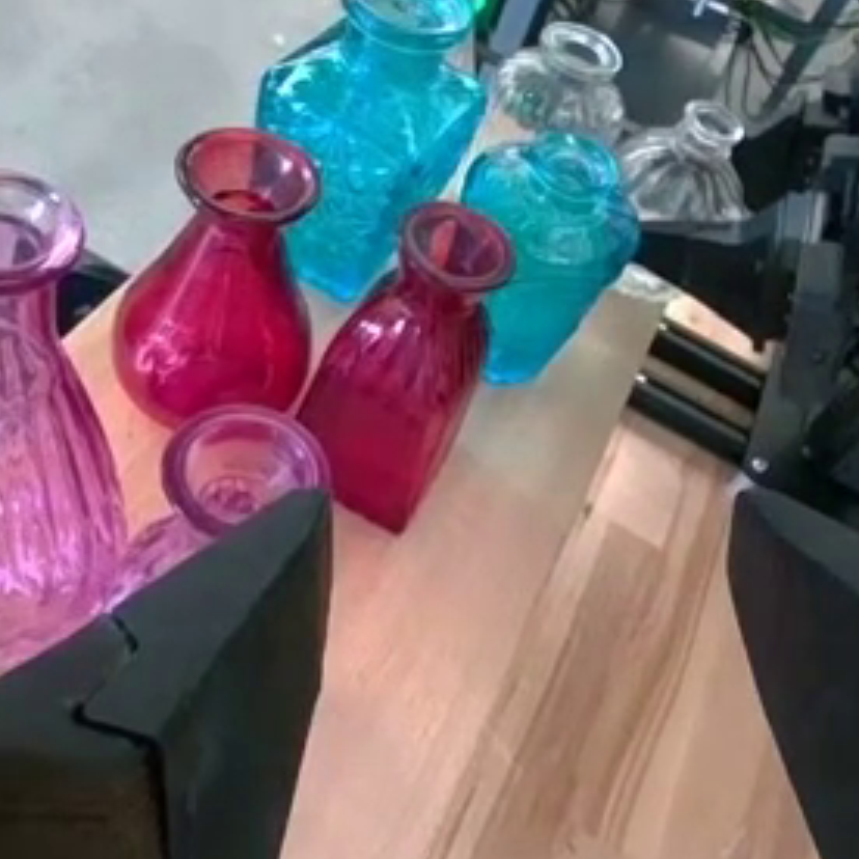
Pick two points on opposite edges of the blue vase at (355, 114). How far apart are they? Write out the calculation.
True size ≈ 7.1 cm
Opposite edges: (285, 63), (445, 181)
Apparent size = √((445 − 285)² + (181 − 63)²) = 199 px
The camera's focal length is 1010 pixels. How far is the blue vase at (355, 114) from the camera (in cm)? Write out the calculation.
Depth = focal length × true size / apparent size = 1010 × 7.1 / 199 = 36.0 cm
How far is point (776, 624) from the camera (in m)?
0.09
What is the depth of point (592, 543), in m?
0.56
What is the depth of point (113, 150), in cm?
193.2
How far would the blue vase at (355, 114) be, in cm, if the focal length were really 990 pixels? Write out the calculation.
Depth = focal length × true size / apparent size = 990 × 7.1 / 199 = 35.3 cm
